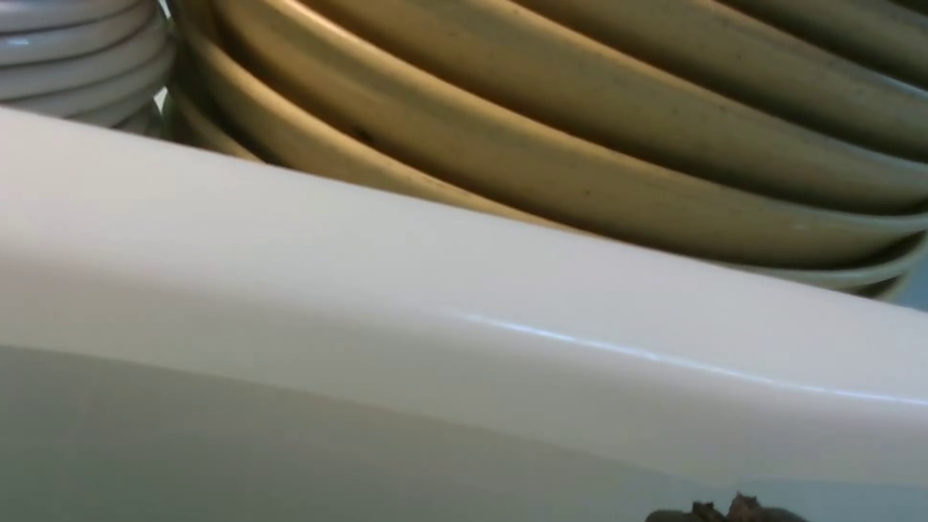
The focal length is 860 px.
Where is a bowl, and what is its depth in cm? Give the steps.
Pixel: (669, 123)
Endpoints: (623, 151), (650, 65)
Size in pixels = sqrt((650 - 623)^2 + (151 - 65)^2) = 90 px
Physical size ≈ 1.7 cm
Depth = focal length * physical size / size in pixels = 860 * 1.7 / 90 = 16.2 cm
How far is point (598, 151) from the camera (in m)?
0.164
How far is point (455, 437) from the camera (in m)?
0.134
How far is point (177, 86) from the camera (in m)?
0.203
